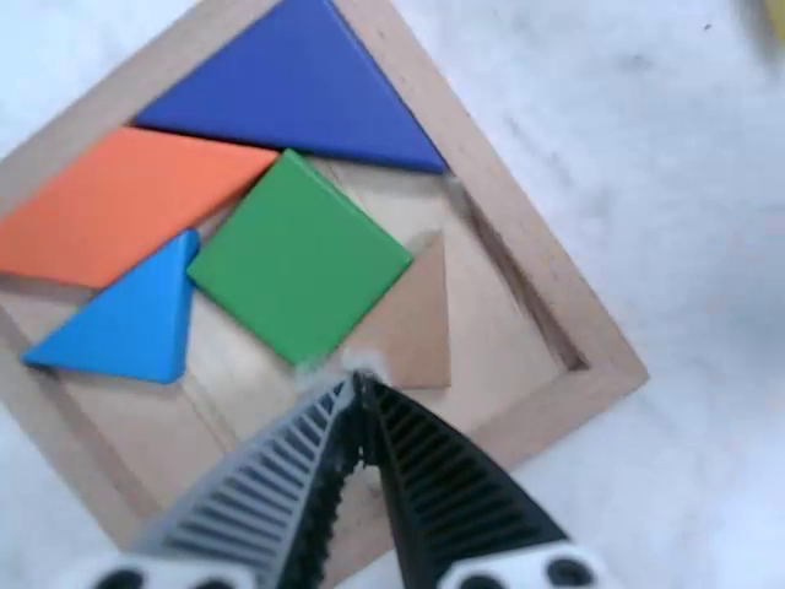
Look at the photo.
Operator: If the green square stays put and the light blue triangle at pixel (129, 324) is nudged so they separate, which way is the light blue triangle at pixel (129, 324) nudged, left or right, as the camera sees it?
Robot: left
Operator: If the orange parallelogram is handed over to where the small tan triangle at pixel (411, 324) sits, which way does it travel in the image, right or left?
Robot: right
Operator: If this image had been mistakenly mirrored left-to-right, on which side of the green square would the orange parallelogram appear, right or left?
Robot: right
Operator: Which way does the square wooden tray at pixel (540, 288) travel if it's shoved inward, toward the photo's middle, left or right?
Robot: left
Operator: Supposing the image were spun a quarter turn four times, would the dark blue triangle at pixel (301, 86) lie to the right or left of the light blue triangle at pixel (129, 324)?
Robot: right
